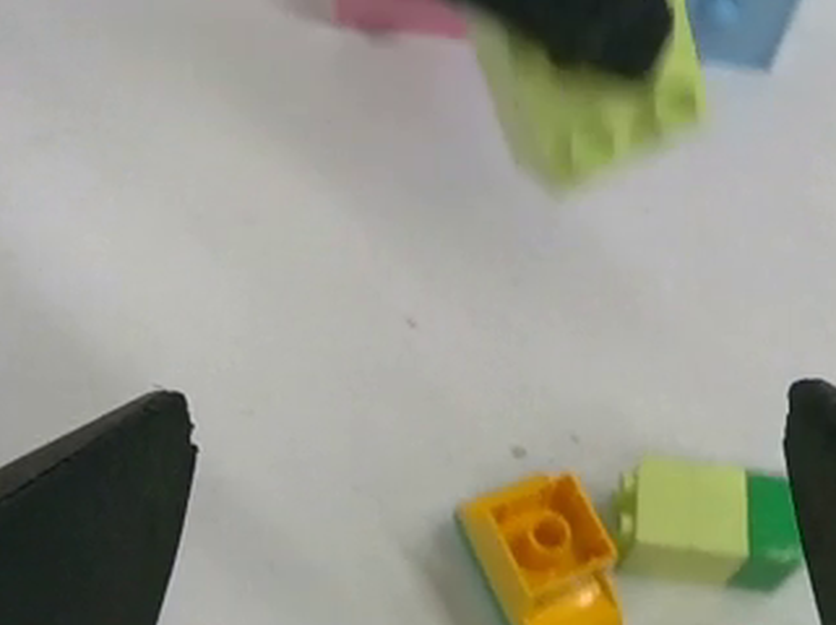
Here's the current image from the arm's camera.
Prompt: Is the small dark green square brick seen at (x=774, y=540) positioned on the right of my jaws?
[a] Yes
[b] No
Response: [a]

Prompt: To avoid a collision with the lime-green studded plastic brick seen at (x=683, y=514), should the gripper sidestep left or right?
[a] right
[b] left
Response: [b]

